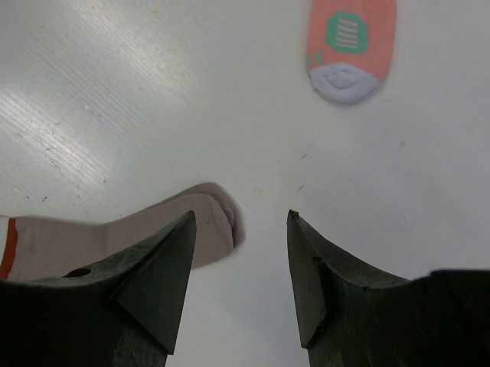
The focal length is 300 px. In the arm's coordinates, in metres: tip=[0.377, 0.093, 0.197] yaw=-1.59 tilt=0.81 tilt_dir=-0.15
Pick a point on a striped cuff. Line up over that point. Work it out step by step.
Striped cuff: at (8, 223)
Going straight down, the gripper lands at: (226, 185)
Error right in the image ≈ -0.221 m
Error up in the image ≈ -0.034 m
Image right, in the arm's axes = (cos(yaw), sin(yaw)) = (cos(-1.59), sin(-1.59)) = (-0.019, -1.000)
Image up, in the arm's axes = (-sin(yaw), cos(yaw)) = (1.000, -0.019)
Move = error right * image right + error up * image up = -0.221 * (-0.019, -1.000) + (-0.034) * (1.000, -0.019) = (-0.030, 0.222) m
Goal = tip + move = (0.377, 0.093) + (-0.030, 0.222) = (0.347, 0.315) m
Distance to move = sqrt((-0.030)^2 + 0.222^2) = 0.224 m
Lined up to begin with (within 0.02 m)? 0.224 >= 0.02, so no
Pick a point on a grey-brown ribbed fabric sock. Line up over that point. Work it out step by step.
Grey-brown ribbed fabric sock: at (40, 248)
Going straight down, the gripper lands at: (226, 185)
Error right in the image ≈ -0.192 m
Error up in the image ≈ -0.061 m
Image right, in the arm's axes = (cos(yaw), sin(yaw)) = (cos(-1.59), sin(-1.59)) = (-0.019, -1.000)
Image up, in the arm's axes = (-sin(yaw), cos(yaw)) = (1.000, -0.019)
Move = error right * image right + error up * image up = -0.192 * (-0.019, -1.000) + (-0.061) * (1.000, -0.019) = (-0.057, 0.193) m
Goal = tip + move = (0.377, 0.093) + (-0.057, 0.193) = (0.320, 0.286) m
Distance to move = sqrt((-0.057)^2 + 0.193^2) = 0.201 m
Lined up to begin with (within 0.02 m)? 0.201 >= 0.02, so no
